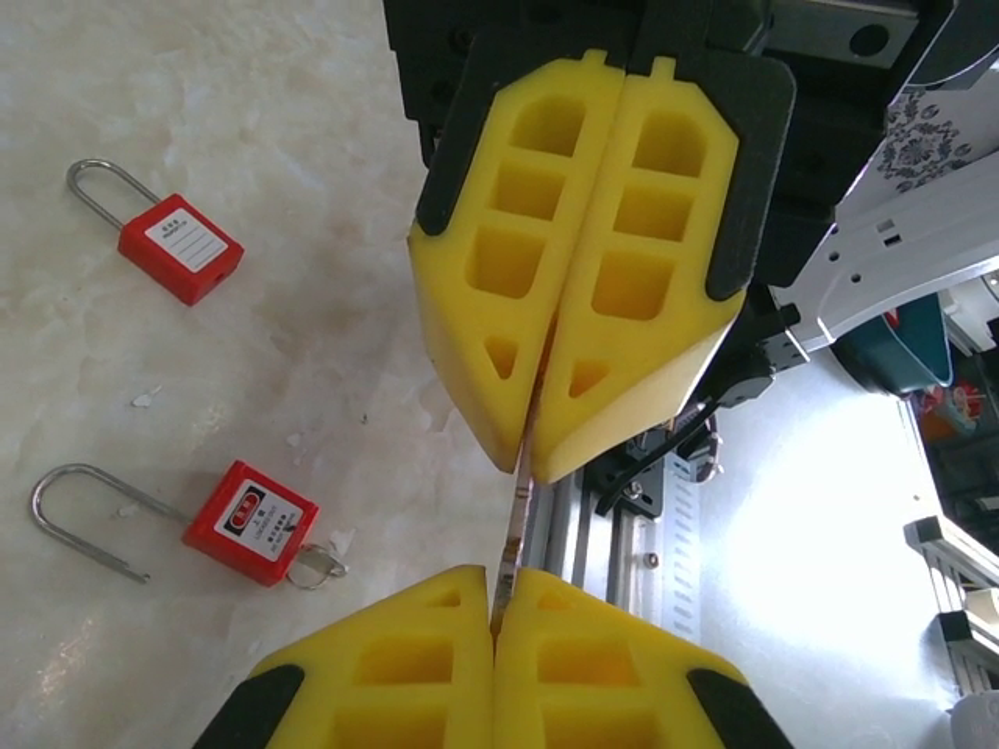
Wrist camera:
Along the viewing direction, how far away is the padlock at x=167, y=241?
A) 8 cm
B) 30 cm
C) 61 cm
D) 15 cm
B)
Width of the padlock at x=167, y=241 please. Roughly is fine.
4 cm
Could you tell me how long the padlock at x=167, y=241 is in the real world?
A) 4 cm
B) 10 cm
C) 15 cm
D) 6 cm
B)
